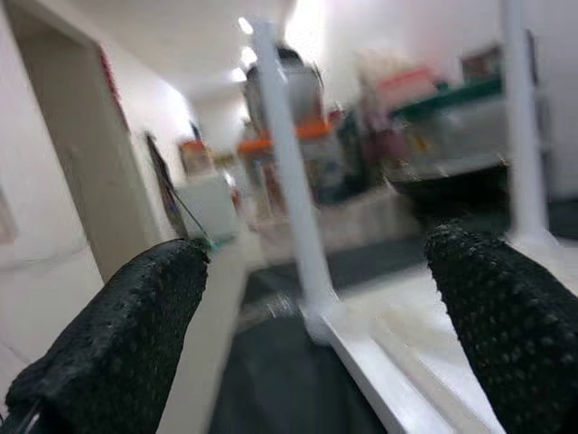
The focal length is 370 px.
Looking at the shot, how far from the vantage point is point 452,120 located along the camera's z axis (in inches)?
34.73

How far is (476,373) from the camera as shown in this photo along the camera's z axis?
0.083 meters

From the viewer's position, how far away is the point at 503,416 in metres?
0.074

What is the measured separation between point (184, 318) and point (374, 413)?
1.028 ft

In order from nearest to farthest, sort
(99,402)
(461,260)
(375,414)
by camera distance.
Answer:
(99,402)
(461,260)
(375,414)

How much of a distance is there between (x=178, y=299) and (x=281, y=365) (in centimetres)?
40.3

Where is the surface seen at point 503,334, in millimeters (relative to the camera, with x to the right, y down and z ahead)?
(40, 23, 71)

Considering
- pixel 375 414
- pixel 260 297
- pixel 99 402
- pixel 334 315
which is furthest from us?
pixel 260 297

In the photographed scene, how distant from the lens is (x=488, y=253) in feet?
0.258

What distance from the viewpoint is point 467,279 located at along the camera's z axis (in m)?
0.082

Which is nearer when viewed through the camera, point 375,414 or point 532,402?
point 532,402

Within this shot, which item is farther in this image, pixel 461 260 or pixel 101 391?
pixel 461 260

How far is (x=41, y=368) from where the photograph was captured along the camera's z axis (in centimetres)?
5.5

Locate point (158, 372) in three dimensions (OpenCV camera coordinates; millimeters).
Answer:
(-26, 31, 72)

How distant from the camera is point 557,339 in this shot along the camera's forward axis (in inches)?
2.36

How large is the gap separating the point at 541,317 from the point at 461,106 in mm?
926

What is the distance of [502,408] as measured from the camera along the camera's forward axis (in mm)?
73

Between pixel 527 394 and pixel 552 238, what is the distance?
548mm

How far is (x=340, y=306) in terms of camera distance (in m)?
0.479

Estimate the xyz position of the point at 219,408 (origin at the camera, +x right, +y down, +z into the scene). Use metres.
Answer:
(-0.080, 0.210, 0.400)

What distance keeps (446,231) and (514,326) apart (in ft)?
0.098

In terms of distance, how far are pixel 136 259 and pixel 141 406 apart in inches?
1.15
